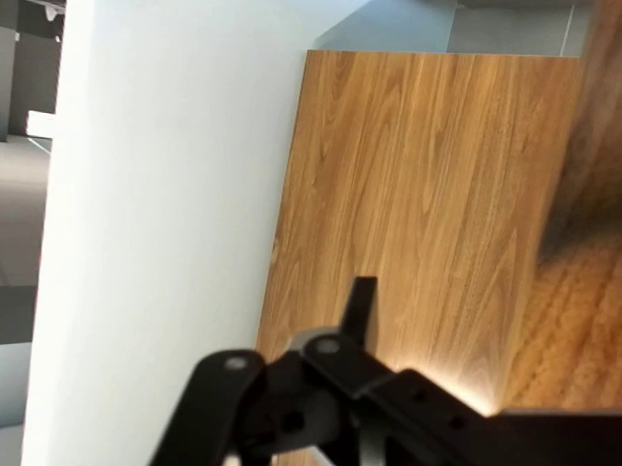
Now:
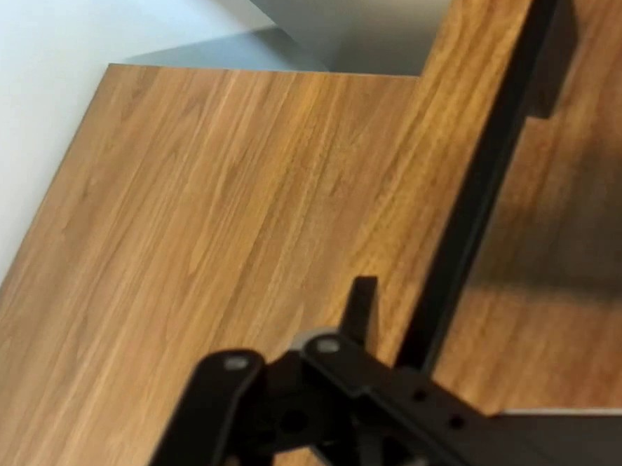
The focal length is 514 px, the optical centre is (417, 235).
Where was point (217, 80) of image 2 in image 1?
[408, 62]
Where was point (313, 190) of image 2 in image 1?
[508, 149]
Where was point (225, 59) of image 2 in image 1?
[380, 16]
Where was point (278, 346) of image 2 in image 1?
[502, 256]
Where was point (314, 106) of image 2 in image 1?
[496, 82]
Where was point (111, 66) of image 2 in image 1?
[310, 52]
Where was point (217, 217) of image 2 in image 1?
[435, 171]
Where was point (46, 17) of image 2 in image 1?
[264, 27]
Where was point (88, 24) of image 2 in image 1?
[288, 22]
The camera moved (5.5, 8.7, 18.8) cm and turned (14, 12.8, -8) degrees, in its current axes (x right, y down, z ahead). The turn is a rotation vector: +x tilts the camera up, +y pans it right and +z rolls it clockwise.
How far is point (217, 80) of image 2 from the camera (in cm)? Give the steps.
Same point in image 1: (408, 62)
Lens distortion: small
With the camera's turn undone = (408, 62) rotated by (-14, -12.8, 8) degrees = (309, 184)
Parallax in y = 184 − 80 = 104 px
Pixels from centre = 184 − 235 = -51 px
Depth = (focal length × move down − pixels from centre × move ahead) / parallax = (514 × 8.7 − (-51) × 18.8) / 104 = (4471.8 − (-958.8)) / 104 = 5430.6 / 104 = 52.2 cm
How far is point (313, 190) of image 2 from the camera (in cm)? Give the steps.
Same point in image 1: (508, 149)
Lens distortion: small
With the camera's turn undone = (508, 149) rotated by (-14, -12.8, 8) degrees = (394, 281)
Parallax in y = 281 − 190 = 91 px
Pixels from centre = 281 − 235 = 46 px
Depth = (focal length × move down − pixels from centre × move ahead) / parallax = (514 × 8.7 − 46 × 18.8) / 91 = (4471.8 − 864.8) / 91 = 3607 / 91 = 39.6 cm
